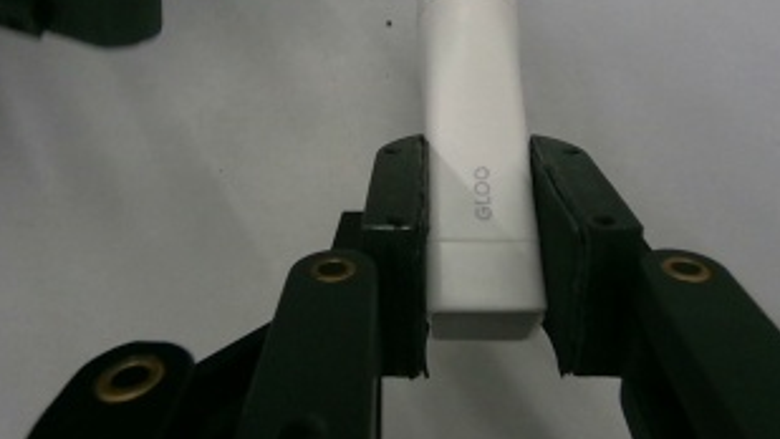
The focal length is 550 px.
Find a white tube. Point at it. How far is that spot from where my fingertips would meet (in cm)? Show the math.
Where the fingertips would meet: at (474, 177), depth ≈ 11.2 cm
White tube: at (485, 271), depth ≈ 7.4 cm
Ahead = object depth − fingertip depth = 7.4 − 11.2 = -3.8 cm
Right of the fingertips ≈ -0.1 cm
Down from the fingertips ≈ 1.0 cm
Distance = √(ahead² + right² + down²) = √((-3.8)² + (-0.1)² + 1.0²) = 3.9 cm
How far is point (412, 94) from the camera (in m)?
0.161
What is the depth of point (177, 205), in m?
0.144
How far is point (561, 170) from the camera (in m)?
0.081
